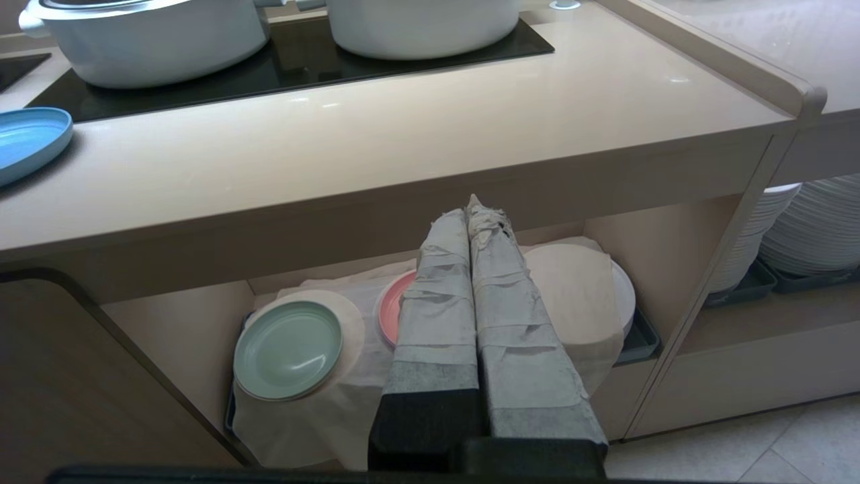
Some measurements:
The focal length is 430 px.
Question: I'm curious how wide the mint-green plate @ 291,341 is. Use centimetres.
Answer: 18.4

